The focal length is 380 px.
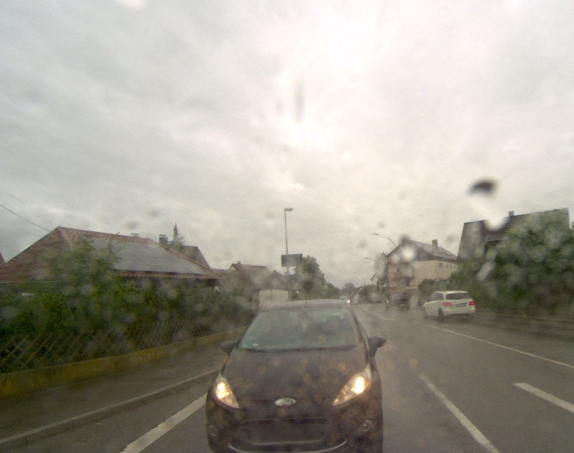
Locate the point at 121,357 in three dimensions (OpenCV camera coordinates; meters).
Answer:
(-3.36, 2.75, 8.33)

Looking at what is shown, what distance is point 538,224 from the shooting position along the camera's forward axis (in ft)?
62.4

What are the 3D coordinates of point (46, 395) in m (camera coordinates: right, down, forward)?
(-4.02, 2.92, 6.91)

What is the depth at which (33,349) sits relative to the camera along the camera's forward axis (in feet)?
23.0

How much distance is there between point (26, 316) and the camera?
22.9ft

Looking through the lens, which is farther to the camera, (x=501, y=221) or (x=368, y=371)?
(x=501, y=221)

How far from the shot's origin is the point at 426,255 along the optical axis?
65065 millimetres

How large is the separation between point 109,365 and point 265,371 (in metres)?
5.50

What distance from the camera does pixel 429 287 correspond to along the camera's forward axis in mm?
37223

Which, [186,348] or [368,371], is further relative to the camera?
[186,348]

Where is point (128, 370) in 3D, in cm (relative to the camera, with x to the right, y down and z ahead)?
(-320, 302, 821)

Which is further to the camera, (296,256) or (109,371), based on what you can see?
(296,256)

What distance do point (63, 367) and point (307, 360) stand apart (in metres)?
5.50

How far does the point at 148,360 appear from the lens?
8.88 m

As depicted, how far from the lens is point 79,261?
1279 cm

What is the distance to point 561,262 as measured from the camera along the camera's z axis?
60.4 ft

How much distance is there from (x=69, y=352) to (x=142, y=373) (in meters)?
1.51

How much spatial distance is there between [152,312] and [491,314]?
58.2 feet

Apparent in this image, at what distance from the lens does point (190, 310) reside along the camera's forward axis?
1122 cm

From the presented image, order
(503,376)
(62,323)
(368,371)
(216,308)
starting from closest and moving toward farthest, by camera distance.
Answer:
(368,371), (503,376), (62,323), (216,308)

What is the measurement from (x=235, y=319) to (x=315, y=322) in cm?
1013

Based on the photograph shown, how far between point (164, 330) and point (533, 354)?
9.21m

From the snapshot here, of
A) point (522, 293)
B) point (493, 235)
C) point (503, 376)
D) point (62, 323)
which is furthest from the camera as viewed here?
point (493, 235)
